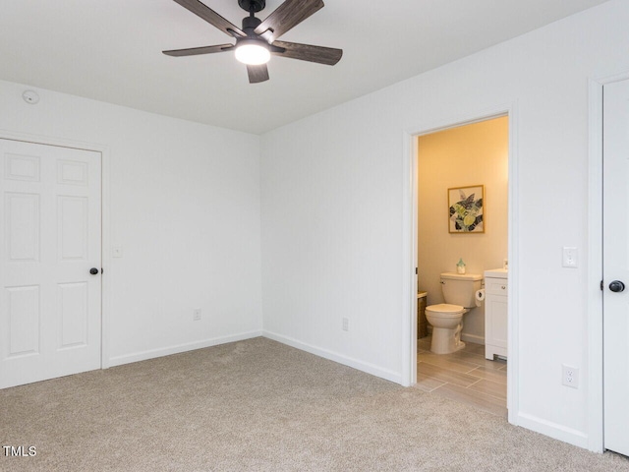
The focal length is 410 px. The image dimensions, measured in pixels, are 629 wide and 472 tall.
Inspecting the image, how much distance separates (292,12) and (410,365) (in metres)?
2.58

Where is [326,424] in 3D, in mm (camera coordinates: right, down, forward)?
(77, 1175, 2531)

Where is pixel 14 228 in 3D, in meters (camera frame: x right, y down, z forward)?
(-2.41, -0.06, 3.26)

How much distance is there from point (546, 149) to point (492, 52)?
2.49 feet

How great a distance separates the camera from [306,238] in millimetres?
4180

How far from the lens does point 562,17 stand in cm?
228

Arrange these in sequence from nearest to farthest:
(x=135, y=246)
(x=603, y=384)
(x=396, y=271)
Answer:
(x=603, y=384) < (x=396, y=271) < (x=135, y=246)

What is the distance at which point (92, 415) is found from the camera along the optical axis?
2.69 metres

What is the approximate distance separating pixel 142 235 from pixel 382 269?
7.60 ft

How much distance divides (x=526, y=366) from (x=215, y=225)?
3220 millimetres

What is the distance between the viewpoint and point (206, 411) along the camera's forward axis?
2.73m

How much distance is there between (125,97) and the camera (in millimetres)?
3570

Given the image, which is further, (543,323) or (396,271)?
(396,271)

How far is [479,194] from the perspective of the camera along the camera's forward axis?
4.42m

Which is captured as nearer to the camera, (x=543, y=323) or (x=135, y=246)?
(x=543, y=323)

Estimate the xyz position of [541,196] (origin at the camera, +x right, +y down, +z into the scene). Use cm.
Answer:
(134, -24, 240)

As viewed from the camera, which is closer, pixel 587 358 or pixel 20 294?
pixel 587 358

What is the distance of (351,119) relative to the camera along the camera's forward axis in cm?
367

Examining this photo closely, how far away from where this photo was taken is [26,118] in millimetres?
3305

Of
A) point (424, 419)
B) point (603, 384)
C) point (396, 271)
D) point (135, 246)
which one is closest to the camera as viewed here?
point (603, 384)

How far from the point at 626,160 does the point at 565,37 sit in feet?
2.58

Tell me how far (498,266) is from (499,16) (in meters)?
2.70

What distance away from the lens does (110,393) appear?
10.0ft
